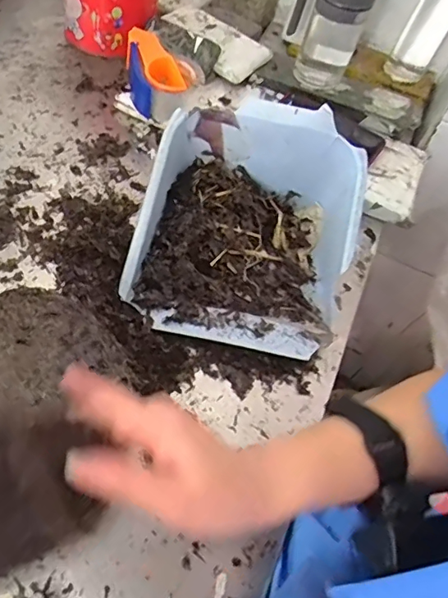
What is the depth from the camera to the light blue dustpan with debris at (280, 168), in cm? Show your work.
Edge pixels: (270, 101), (219, 343)
Real span parallel to the image plane ~ 28.4 cm
Span in pixels = sqrt((270 - 219)**2 + (343 - 101)**2) = 247 px
Focal length ~ 490 px
Distance from the camera = focal length * real span / span in pixels = 490 * 28.4 / 247 = 56.3 cm
